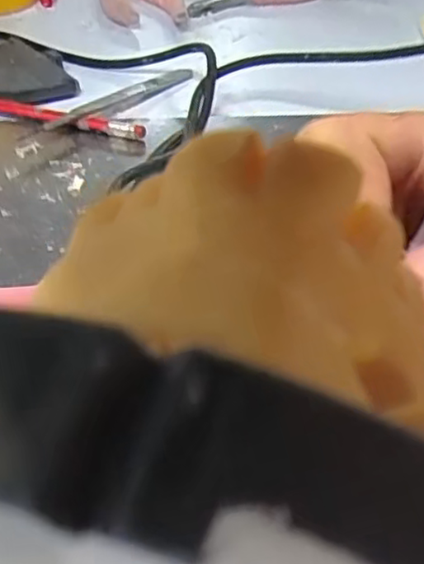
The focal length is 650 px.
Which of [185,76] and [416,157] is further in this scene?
[185,76]

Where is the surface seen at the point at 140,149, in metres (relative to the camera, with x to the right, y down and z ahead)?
(-0.038, -0.070, 0.347)

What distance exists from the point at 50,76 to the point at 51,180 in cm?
9.2

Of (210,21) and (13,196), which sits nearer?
(13,196)

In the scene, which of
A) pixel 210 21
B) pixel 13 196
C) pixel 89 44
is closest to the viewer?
pixel 13 196

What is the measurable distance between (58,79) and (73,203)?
108 millimetres

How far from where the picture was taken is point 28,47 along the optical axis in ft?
1.341

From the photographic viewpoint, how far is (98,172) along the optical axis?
12.67 inches

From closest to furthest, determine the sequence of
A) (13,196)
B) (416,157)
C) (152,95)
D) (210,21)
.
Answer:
(416,157)
(13,196)
(152,95)
(210,21)

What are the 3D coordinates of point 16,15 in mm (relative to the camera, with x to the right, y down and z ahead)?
(-133, -181, 451)

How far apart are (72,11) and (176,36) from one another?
0.078m

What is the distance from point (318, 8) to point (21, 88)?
264 mm

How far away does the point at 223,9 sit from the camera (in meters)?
0.487

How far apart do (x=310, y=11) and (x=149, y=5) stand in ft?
0.406

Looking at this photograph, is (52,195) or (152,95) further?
(152,95)

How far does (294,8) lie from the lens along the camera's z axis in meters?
0.508

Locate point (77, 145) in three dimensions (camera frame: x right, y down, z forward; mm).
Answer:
(-70, -70, 339)

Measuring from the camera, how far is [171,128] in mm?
357

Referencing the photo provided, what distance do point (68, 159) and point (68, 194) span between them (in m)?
0.029

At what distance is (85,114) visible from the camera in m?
0.345

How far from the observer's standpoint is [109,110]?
1.179 feet

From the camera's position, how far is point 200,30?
470 millimetres

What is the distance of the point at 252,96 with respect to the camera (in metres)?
0.398
